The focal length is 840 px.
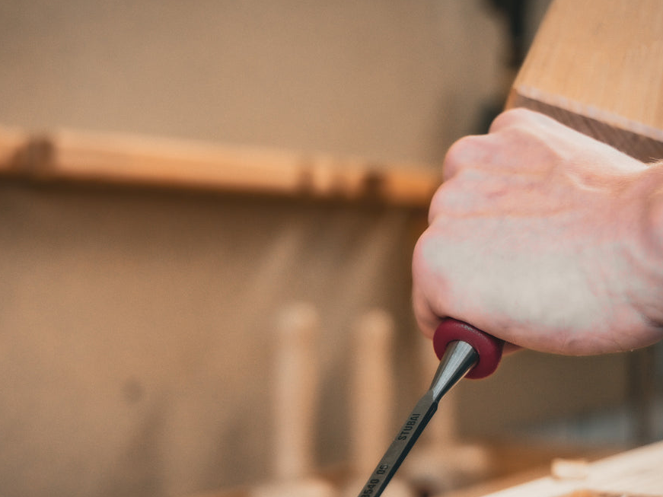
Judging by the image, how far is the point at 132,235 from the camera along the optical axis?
976mm

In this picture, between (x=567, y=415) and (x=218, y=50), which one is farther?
(x=567, y=415)

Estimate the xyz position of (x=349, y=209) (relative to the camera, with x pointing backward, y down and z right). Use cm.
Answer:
(-125, -6, 3)

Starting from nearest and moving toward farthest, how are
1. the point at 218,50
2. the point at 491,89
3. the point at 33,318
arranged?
1. the point at 33,318
2. the point at 218,50
3. the point at 491,89

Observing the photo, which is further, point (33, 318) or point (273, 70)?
point (273, 70)

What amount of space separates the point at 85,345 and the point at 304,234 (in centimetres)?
36

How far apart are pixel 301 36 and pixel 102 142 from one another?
42 centimetres

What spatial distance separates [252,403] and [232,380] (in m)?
0.05

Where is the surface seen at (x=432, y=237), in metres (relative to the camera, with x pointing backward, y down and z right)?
(-0.38, -0.01, 0.05)

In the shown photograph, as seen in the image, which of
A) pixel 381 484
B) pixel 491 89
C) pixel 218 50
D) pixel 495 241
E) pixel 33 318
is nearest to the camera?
pixel 381 484

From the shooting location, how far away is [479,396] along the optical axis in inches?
55.8

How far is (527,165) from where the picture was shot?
376 mm

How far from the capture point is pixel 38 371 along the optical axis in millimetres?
900

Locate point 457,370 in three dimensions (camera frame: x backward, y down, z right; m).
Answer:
(-0.35, 0.05, 0.05)

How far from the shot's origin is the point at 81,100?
93cm

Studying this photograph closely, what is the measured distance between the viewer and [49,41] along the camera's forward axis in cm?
90

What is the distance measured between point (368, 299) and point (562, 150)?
0.90 meters

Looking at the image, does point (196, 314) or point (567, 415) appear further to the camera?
point (567, 415)

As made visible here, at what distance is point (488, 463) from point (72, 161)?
84 centimetres

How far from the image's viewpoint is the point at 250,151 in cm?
101

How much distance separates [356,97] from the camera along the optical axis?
1256 mm

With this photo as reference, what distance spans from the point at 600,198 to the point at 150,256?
2.41 ft

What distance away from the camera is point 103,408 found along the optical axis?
958 millimetres
